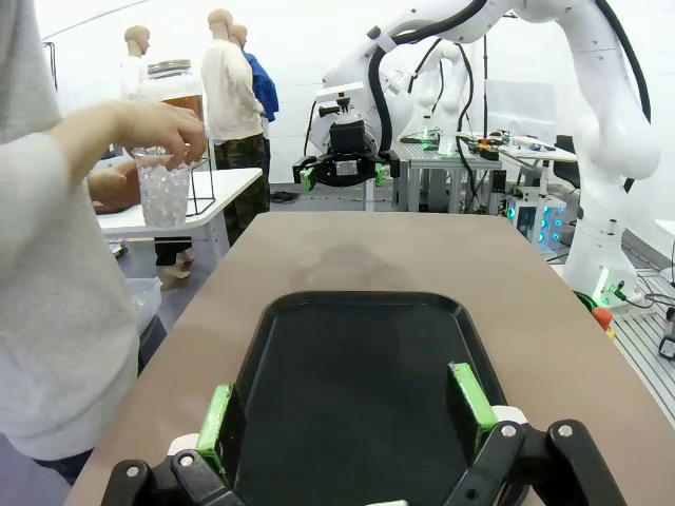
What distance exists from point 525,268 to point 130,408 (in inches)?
25.15

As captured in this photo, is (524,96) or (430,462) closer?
(430,462)

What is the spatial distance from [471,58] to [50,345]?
302.2 centimetres

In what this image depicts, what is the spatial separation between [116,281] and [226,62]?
6.240 ft

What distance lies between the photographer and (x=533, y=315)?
19.55 inches

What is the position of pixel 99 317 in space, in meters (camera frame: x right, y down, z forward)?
(-0.296, 0.052, 0.387)

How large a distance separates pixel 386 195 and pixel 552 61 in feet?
7.767

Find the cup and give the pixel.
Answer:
[165, 192]

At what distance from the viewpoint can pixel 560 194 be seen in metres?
2.999

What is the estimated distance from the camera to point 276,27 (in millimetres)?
3135

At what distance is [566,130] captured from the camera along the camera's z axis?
11.249 ft

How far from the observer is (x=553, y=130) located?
1.921 meters

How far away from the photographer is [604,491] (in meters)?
0.064

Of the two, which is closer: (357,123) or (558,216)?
(357,123)

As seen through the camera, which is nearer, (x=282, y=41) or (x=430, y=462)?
(x=430, y=462)

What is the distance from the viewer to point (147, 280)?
134.7cm

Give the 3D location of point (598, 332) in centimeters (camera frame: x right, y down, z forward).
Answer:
(35.8, 8.2, 45.3)

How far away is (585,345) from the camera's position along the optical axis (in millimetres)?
430
